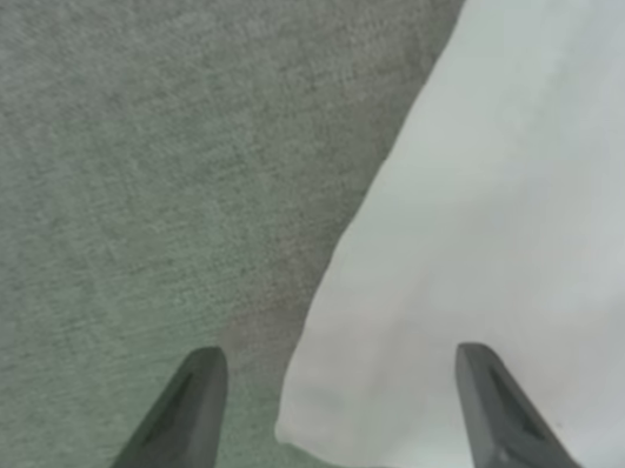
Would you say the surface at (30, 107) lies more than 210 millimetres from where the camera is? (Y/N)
N.
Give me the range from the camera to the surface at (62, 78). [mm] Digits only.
116
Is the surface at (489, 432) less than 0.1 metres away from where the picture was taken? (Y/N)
Y.
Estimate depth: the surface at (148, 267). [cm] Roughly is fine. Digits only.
12
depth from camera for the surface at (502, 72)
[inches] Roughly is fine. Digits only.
4
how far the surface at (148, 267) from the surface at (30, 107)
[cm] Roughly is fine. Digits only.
4
